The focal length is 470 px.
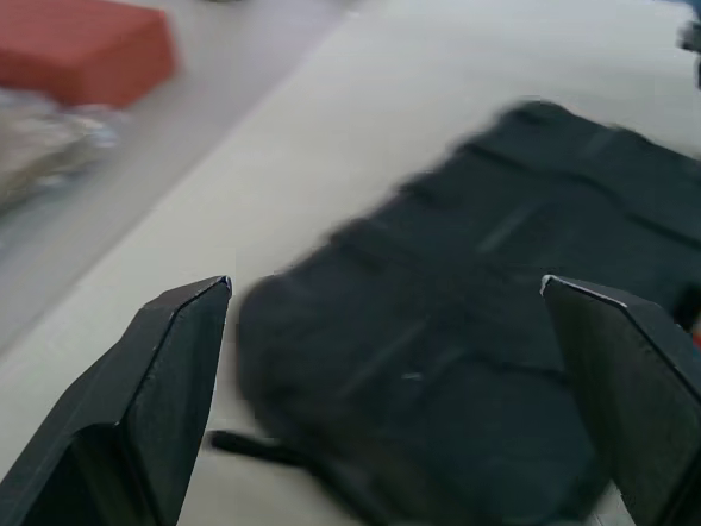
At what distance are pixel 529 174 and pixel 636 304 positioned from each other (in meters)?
0.236

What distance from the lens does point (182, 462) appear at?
0.238 feet

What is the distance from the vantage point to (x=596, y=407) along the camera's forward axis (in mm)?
82

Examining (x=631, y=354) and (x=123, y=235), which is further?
(x=123, y=235)

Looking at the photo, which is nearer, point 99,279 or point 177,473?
point 177,473

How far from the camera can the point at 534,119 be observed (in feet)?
1.123

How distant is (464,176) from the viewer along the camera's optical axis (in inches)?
11.45

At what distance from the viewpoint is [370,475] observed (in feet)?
0.552

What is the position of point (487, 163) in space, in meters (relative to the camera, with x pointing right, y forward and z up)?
(0.087, 0.302, 0.064)

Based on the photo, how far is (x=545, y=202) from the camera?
274mm

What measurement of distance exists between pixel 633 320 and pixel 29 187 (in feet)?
0.951

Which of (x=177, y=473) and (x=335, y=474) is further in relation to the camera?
(x=335, y=474)

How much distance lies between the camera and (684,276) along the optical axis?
0.781 ft

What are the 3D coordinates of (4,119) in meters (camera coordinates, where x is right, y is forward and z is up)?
(-0.215, 0.290, 0.089)

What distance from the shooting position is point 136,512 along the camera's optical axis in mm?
65

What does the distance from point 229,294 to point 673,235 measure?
258 mm

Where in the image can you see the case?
[481,338]

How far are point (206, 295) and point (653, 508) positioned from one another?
0.256 feet
